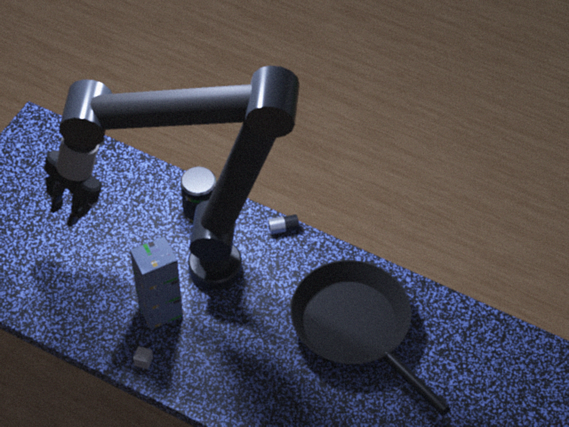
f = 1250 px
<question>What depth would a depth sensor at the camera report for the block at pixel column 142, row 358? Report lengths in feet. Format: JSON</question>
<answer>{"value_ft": 8.0}</answer>
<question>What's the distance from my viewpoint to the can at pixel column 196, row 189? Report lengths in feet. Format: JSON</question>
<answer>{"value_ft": 8.4}</answer>
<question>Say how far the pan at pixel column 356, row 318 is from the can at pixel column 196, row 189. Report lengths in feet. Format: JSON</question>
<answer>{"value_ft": 1.4}</answer>
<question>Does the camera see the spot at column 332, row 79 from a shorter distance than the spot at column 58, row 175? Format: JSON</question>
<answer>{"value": false}</answer>
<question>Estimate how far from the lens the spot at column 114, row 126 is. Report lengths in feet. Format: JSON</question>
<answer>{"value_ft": 7.4}</answer>
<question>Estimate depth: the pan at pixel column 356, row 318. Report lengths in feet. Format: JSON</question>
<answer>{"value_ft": 8.2}</answer>
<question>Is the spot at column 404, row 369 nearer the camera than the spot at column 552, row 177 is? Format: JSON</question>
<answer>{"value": true}</answer>
